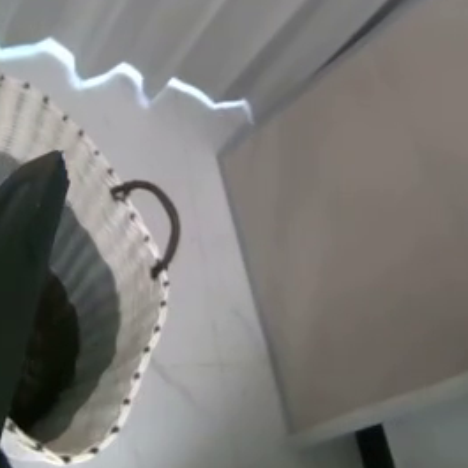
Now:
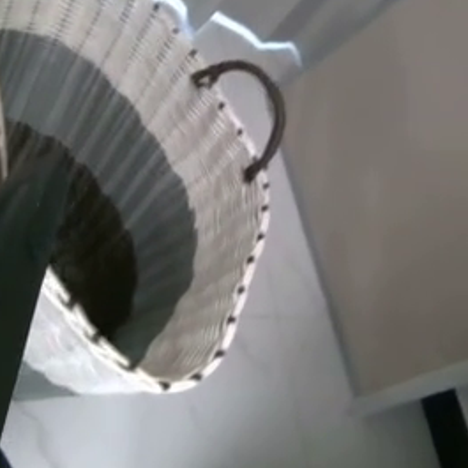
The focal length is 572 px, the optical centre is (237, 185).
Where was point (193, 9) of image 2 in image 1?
[148, 79]
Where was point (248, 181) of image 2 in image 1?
[153, 277]
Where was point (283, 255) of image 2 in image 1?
[229, 307]
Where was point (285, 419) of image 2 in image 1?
[222, 456]
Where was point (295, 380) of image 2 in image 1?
[234, 421]
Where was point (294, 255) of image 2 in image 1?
[239, 306]
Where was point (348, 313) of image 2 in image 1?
[285, 357]
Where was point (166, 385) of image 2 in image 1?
[68, 459]
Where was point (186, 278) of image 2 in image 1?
[110, 353]
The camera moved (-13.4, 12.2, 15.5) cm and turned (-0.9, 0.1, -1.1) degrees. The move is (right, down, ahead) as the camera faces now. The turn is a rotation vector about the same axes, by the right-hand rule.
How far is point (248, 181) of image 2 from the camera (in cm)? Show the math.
Same point in image 1: (153, 277)
Lens distortion: small
Without the rotation = (153, 277) rotated by (0.9, -0.1, 1.1) degrees = (151, 266)
Disparity in x = 151 − 248 = -97 px
Pixels from centre = 151 − 237 = -86 px
Depth = (focal length × move right − pixels from centre × move ahead) ÷ disparity = (572 × (-13.4) − (-86) × 15.5) ÷ (-97) = (-7664.8 − (-1333)) ÷ (-97) = -6331.8 ÷ (-97) = 65.3 cm
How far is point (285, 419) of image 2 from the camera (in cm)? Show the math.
Same point in image 1: (222, 456)
Lens distortion: small
Without the rotation = (222, 456) rotated by (0.9, -0.1, 1.1) degrees = (216, 445)
Disparity in x = 216 − 285 = -69 px
Pixels from centre = 216 − 237 = -21 px
Depth = (focal length × move right − pixels from centre × move ahead) ÷ disparity = (572 × (-13.4) − (-21) × 15.5) ÷ (-69) = (-7664.8 − (-325.5)) ÷ (-69) = -7339.3 ÷ (-69) = 106.4 cm
